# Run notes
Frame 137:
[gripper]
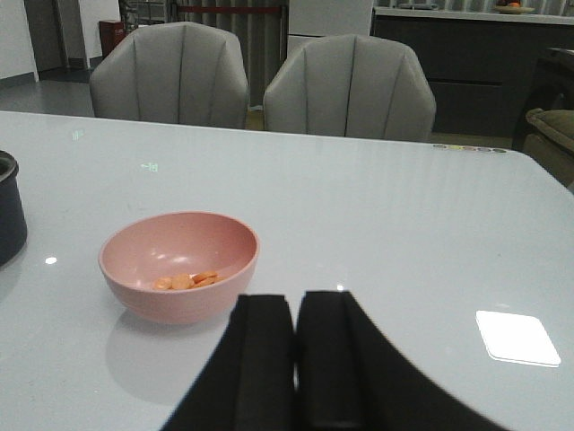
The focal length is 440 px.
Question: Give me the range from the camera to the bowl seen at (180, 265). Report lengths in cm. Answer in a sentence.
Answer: The depth at the bowl seen at (180, 265) is 43.0 cm.

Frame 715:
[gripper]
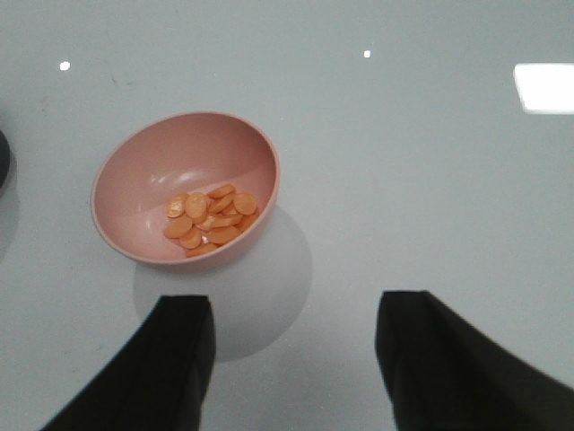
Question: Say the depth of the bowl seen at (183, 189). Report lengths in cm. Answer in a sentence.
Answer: Measured from the camera, the bowl seen at (183, 189) is 36.1 cm away.

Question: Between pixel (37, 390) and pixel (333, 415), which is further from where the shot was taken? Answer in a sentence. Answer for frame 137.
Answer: Of pixel (333, 415) and pixel (37, 390), the more distant from the viewpoint is pixel (37, 390).

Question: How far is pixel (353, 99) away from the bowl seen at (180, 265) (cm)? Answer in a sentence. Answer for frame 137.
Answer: The real-world distance between pixel (353, 99) and the bowl seen at (180, 265) is approximately 100.9 cm.

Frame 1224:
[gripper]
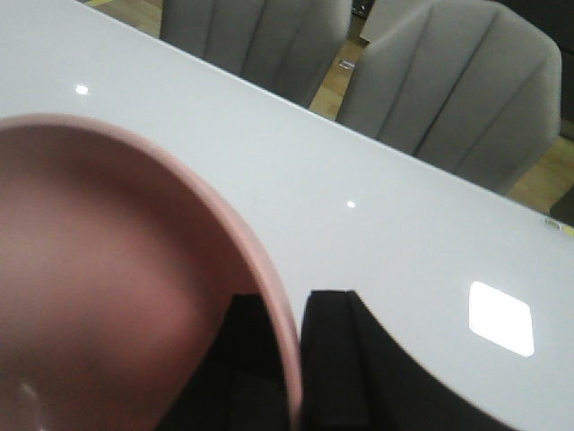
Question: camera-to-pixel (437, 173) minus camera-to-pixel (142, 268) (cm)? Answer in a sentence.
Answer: The depth gap between pixel (142, 268) and the farther pixel (437, 173) is 58.7 cm.

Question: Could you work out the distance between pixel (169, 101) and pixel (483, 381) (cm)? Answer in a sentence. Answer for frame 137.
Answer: Going straight from pixel (169, 101) to pixel (483, 381) covers 129.2 cm.

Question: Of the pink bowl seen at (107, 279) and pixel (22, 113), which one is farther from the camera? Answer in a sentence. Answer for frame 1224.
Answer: Comparing the pink bowl seen at (107, 279) and pixel (22, 113), the more distant object is pixel (22, 113).

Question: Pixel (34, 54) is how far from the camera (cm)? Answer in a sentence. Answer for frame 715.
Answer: The photo places pixel (34, 54) at a depth of 51.8 cm.

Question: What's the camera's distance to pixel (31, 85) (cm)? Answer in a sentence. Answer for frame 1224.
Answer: The distance from the camera to pixel (31, 85) is 58.8 cm.

